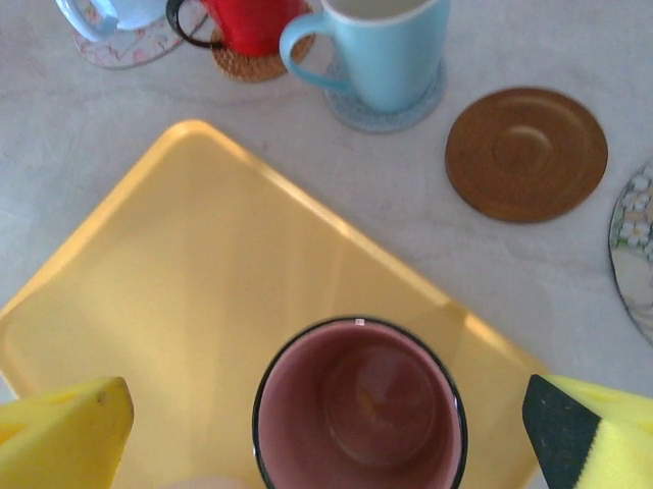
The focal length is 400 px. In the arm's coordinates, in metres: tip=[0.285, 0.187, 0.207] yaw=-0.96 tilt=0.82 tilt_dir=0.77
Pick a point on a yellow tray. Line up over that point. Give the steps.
Yellow tray: pixel (207, 259)
Spot straight below the gripper: (375, 393)
Error right in the image ≈ -0.131 m
Error up in the image ≈ 0.104 m
Image right, in the arm's axes = (cos(yaw), sin(yaw)) = (cos(-0.96), sin(-0.96)) = (0.574, -0.819)
Image up, in the arm's axes = (-sin(yaw), cos(yaw)) = (0.819, 0.574)
Move = error right × image right + error up × image up = -0.131 × (0.574, -0.819) + 0.104 × (0.819, 0.574) = (0.010, 0.167) m
Target = tip + move = (0.285, 0.187) + (0.010, 0.167) = (0.295, 0.354) m
Length of the move = √(0.010² + 0.167²) = 0.167 m
Lined up to begin with (within 0.02 m)? 0.167 ≥ 0.02, so no
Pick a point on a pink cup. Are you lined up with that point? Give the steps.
Pink cup: pixel (359, 410)
Spot straight below the gripper: (375, 393)
Error right in the image ≈ -0.010 m
Error up in the image ≈ -0.011 m
Image right, in the arm's axes = (cos(yaw), sin(yaw)) = (cos(-0.96), sin(-0.96)) = (0.574, -0.819)
Image up, in the arm's axes = (-sin(yaw), cos(yaw)) = (0.819, 0.574)
Move = error right × image right + error up × image up = -0.010 × (0.574, -0.819) + (-0.011) × (0.819, 0.574) = (-0.015, 0.002) m
Target = tip + move = (0.285, 0.187) + (-0.015, 0.002) = (0.270, 0.189) m
Length of the move = √((-0.015)² + 0.002²) = 0.015 m
Lined up (within 0.02 m)? 0.015 < 0.02, so yes
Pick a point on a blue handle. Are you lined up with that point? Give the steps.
Blue handle: pixel (307, 24)
Spot straight below the gripper: (375, 393)
Error right in the image ≈ -0.026 m
Error up in the image ≈ 0.219 m
Image right, in the arm's axes = (cos(yaw), sin(yaw)) = (cos(-0.96), sin(-0.96)) = (0.574, -0.819)
Image up, in the arm's axes = (-sin(yaw), cos(yaw)) = (0.819, 0.574)
Move = error right × image right + error up × image up = -0.026 × (0.574, -0.819) + 0.219 × (0.819, 0.574) = (0.164, 0.147) m
Target = tip + move = (0.285, 0.187) + (0.164, 0.147) = (0.449, 0.334) m
Length of the move = √(0.164² + 0.147²) = 0.220 m
Lined up (within 0.02 m)? 0.220 ≥ 0.02, so no
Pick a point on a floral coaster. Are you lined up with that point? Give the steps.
Floral coaster: pixel (631, 236)
Spot straight below the gripper: (375, 393)
Error right in the image ≈ 0.175 m
Error up in the image ≈ 0.097 m
Image right, in the arm's axes = (cos(yaw), sin(yaw)) = (cos(-0.96), sin(-0.96)) = (0.574, -0.819)
Image up, in the arm's axes = (-sin(yaw), cos(yaw)) = (0.819, 0.574)
Move = error right × image right + error up × image up = 0.175 × (0.574, -0.819) + 0.097 × (0.819, 0.574) = (0.180, -0.088) m
Target = tip + move = (0.285, 0.187) + (0.180, -0.088) = (0.465, 0.099) m
Length of the move = √(0.180² + (-0.088)²) = 0.200 m
Lined up (within 0.02 m)? 0.200 ≥ 0.02, so no
